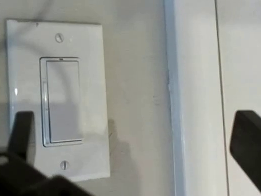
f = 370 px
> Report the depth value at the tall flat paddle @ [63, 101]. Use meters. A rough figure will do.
Relative to the camera, the tall flat paddle @ [63, 101] sits at a depth of 0.27 m.
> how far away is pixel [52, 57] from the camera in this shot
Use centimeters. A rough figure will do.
The estimated depth of pixel [52, 57] from the camera is 27 cm.
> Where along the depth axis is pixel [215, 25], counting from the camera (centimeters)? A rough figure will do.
From the viewpoint of this photo, pixel [215, 25] is 38 cm away.
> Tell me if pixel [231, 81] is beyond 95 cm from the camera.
no
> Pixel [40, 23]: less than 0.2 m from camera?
no
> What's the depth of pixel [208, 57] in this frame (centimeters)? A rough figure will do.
Pixel [208, 57] has a depth from the camera of 36 cm.
